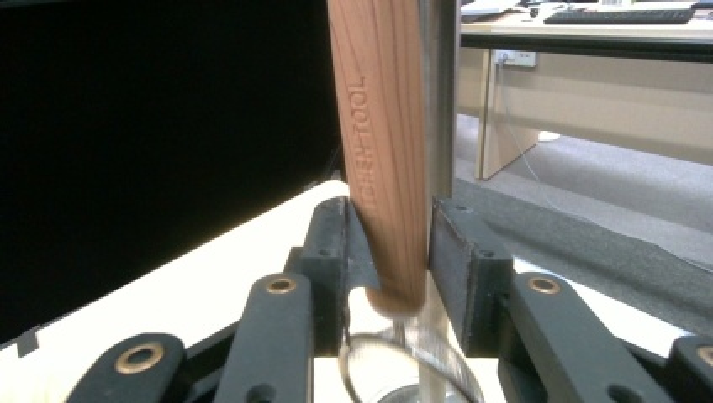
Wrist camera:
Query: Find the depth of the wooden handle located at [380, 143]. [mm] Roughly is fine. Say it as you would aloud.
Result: Eighty-nine millimetres
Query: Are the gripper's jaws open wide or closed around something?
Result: Closed around something
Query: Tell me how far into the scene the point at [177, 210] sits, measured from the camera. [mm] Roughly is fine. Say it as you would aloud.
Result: One thousand one hundred forty-three millimetres
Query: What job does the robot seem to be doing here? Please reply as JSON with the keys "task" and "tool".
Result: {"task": "holding or moving a utensil upright, possibly stirring or whisking", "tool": "kitchen utensil with a wire end"}
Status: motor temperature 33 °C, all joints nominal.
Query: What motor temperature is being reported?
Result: 33 °C
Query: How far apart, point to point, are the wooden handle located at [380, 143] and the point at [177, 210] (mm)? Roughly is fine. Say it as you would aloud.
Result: One thousand one hundred ninety-seven millimetres
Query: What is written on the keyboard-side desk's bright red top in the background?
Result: The desk top isn't red; it's pale, and no writing is visible on it.
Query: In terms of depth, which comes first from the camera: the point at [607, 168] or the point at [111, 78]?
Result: The point at [111, 78]
